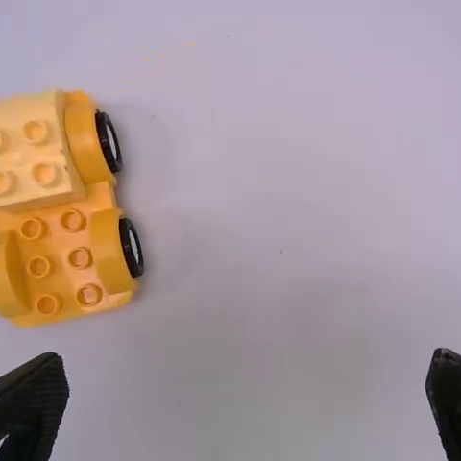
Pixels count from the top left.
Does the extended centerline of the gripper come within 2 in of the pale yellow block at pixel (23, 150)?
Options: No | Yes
No
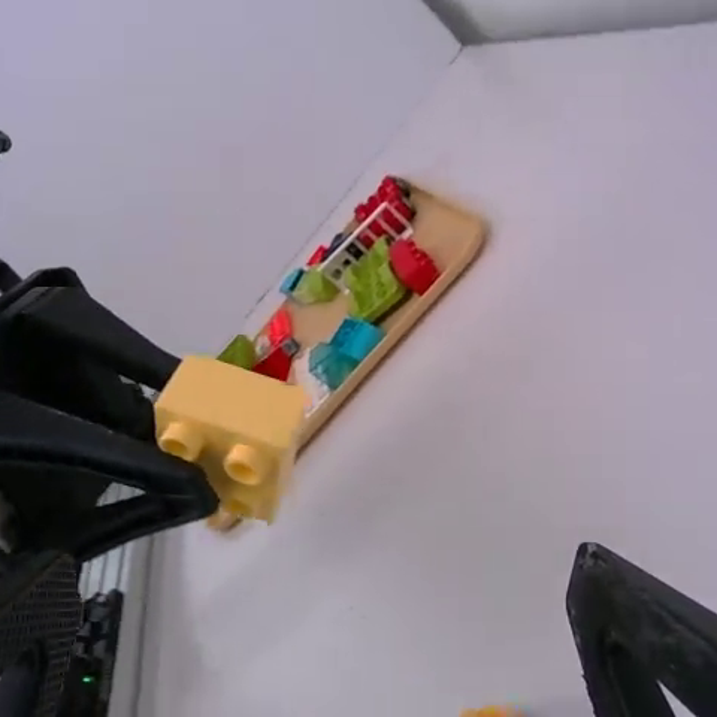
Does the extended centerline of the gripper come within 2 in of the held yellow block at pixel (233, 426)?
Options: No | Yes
Yes
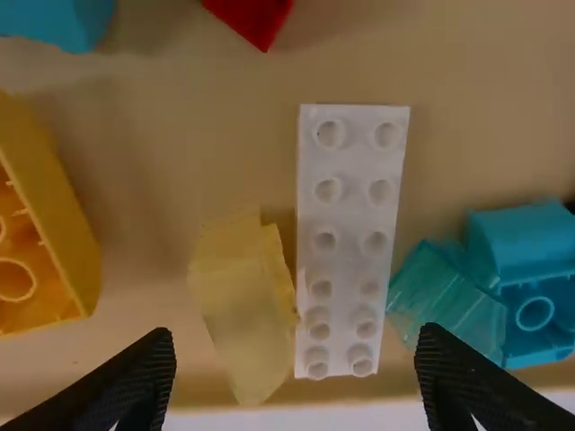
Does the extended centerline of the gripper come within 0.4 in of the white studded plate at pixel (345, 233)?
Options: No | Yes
No
